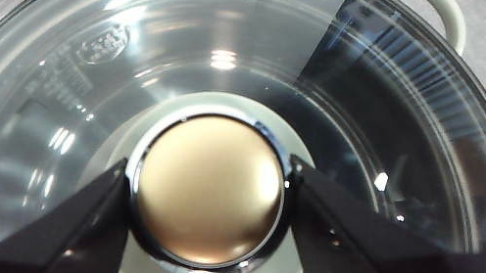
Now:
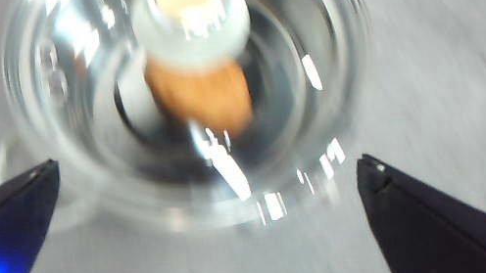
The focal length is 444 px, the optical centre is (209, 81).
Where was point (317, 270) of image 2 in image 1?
out of view
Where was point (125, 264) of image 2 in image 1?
out of view
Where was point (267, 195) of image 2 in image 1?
out of view
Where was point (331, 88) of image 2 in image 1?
out of view
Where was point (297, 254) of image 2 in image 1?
out of view
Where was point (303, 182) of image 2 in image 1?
out of view
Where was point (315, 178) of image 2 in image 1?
out of view
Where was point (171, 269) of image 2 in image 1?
out of view
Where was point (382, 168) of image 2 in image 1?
on the gripper
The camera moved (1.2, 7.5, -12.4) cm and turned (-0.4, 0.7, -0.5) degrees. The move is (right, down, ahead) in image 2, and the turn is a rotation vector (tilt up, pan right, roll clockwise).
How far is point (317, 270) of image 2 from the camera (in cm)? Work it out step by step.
In image 1: out of view, so can't triangulate
Depth by eye ≈ 38.0 cm
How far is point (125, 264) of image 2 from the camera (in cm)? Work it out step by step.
In image 1: out of view, so can't triangulate
Depth by eye ≈ 38.3 cm
